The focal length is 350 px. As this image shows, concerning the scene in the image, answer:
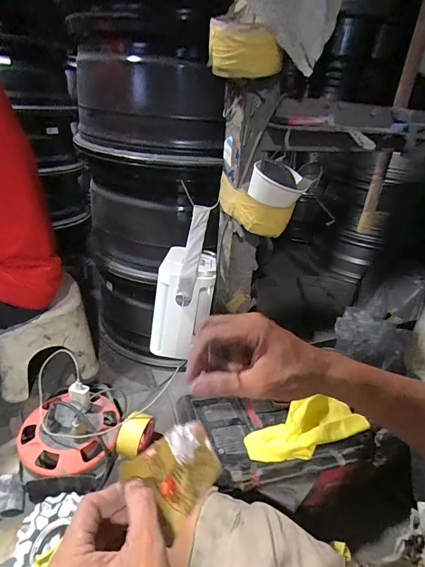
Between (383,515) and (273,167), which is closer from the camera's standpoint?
(273,167)

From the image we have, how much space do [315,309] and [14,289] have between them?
1045 mm

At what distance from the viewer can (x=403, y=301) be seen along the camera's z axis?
1096mm

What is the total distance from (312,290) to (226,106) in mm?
945

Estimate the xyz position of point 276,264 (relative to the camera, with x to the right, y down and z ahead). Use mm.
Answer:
(258, -76, 1411)

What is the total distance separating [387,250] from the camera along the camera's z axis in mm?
1213

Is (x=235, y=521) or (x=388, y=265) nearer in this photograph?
(x=235, y=521)

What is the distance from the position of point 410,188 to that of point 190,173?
720 millimetres

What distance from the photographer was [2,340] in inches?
32.33

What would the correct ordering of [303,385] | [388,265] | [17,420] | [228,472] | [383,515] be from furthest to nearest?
[388,265] > [17,420] > [383,515] > [228,472] > [303,385]

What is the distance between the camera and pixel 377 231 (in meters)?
1.19

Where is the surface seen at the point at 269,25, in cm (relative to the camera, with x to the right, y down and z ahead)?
(7.1, -32.5, 44.0)

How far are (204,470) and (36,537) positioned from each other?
0.46 meters

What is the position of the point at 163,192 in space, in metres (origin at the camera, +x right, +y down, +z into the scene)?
(-0.111, -0.208, 0.801)

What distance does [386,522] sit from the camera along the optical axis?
28.88 inches

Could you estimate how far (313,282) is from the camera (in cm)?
135.4

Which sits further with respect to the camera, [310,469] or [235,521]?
[310,469]

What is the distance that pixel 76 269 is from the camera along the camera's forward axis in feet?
4.40

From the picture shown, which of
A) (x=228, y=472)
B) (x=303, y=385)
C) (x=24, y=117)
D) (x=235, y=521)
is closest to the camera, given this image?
(x=303, y=385)

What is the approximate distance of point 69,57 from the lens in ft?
2.87

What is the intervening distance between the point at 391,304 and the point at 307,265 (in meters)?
0.36

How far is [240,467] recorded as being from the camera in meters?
0.59

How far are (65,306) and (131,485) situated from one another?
2.233 feet
